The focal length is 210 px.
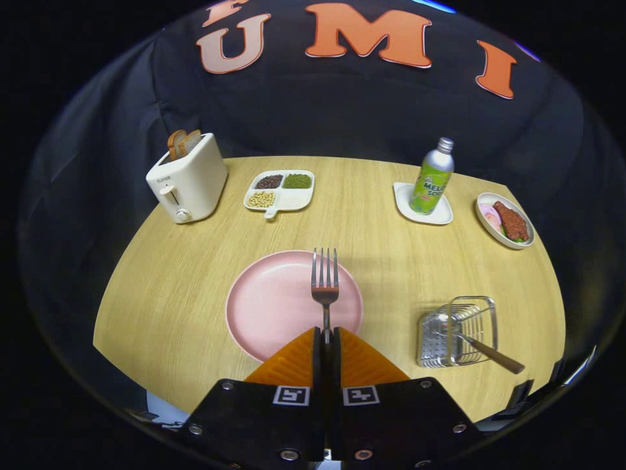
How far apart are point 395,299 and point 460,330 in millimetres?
123

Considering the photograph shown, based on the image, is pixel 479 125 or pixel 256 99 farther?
pixel 256 99

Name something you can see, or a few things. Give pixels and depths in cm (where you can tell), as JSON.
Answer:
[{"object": "wire cutlery holder", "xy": [458, 329]}, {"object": "plate", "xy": [270, 307], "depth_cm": 30.0}, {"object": "fork", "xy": [325, 281]}]

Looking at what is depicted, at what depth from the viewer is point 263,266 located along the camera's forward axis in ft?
1.10

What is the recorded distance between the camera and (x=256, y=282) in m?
0.33

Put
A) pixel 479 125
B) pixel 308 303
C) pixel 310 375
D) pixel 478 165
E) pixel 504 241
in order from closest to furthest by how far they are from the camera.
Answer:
pixel 310 375
pixel 308 303
pixel 504 241
pixel 479 125
pixel 478 165

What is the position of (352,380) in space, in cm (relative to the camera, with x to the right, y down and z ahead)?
(1.6, 7.4, 7.3)

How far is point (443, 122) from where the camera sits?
0.46 metres

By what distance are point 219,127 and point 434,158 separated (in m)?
0.76

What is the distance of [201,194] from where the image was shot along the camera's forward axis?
0.41 metres

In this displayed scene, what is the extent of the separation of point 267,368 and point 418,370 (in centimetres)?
25.6

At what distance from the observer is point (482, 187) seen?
0.49 m

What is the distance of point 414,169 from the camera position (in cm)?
56.3

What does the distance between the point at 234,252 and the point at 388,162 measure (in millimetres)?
573

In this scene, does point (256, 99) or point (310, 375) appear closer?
point (310, 375)

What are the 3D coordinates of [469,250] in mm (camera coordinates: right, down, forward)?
(310, 33, 343)

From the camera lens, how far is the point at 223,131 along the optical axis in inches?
27.15

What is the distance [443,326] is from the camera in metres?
0.23
